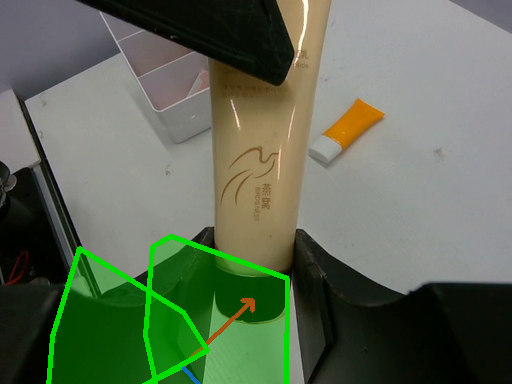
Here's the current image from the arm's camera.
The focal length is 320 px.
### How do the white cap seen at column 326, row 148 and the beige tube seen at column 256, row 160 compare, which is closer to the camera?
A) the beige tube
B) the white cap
A

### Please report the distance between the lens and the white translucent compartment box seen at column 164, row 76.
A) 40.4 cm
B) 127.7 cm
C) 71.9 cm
A

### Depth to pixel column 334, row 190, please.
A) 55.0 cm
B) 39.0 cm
B

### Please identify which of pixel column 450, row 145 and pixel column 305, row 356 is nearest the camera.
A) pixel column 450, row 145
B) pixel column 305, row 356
B

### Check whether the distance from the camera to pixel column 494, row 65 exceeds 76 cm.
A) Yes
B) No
B

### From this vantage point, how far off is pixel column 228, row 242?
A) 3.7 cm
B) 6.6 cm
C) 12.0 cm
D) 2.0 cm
C

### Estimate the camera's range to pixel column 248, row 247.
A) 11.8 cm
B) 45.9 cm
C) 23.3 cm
A

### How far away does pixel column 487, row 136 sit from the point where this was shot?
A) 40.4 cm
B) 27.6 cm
A

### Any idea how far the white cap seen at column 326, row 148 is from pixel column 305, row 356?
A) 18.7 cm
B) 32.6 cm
B

